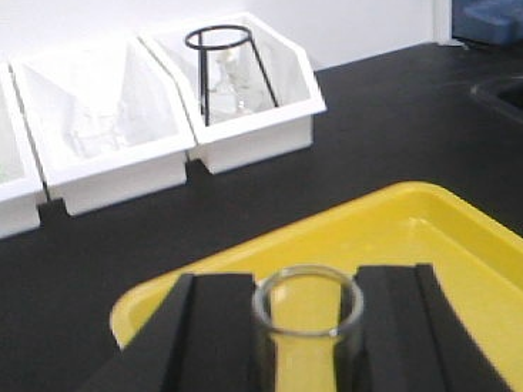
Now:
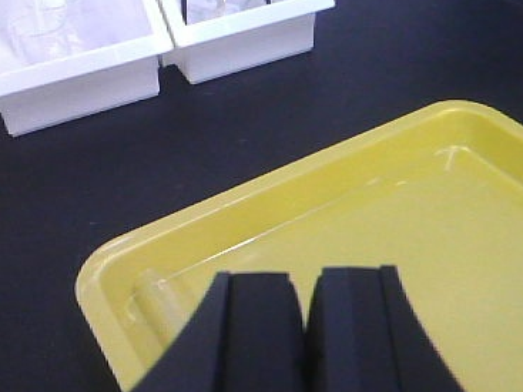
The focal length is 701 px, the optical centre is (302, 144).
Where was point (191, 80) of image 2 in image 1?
[212, 171]
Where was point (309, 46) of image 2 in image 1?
[309, 142]
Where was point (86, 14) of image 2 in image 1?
[132, 121]
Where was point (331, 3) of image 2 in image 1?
[322, 108]
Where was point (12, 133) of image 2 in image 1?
[71, 213]
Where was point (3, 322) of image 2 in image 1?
[57, 348]
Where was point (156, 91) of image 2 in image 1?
[184, 180]
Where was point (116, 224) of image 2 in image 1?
[145, 279]
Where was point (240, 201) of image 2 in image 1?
[237, 258]
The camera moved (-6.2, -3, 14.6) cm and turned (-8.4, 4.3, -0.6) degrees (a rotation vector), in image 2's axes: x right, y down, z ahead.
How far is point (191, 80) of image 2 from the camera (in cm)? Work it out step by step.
Match in image 1: (212, 171)
Lens distortion: small
Without the rotation = (212, 171) rotated by (8.4, -4.3, 0.6) degrees = (157, 66)
Shift in x = 157 - 191 = -34 px
Pixels from centre = 157 - 302 = -145 px
Depth = (focal length · move right - pixels from centre · move ahead) / shift = (701 · (-6.2) - (-145) · 14.6) / (-34) = (-4346.2 - (-2117)) / (-34) = -2229.2 / (-34) = 65.6 cm
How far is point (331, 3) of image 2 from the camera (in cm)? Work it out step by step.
Match in image 1: (322, 108)
Lens distortion: small
Without the rotation = (322, 108) rotated by (8.4, -4.3, 0.6) degrees = (270, 3)
Shift in x = 270 - 331 = -61 px
Pixels from centre = 270 - 302 = -32 px
Depth = (focal length · move right - pixels from centre · move ahead) / shift = (701 · (-6.2) - (-32) · 14.6) / (-61) = (-4346.2 - (-467.2)) / (-61) = -3879 / (-61) = 63.6 cm
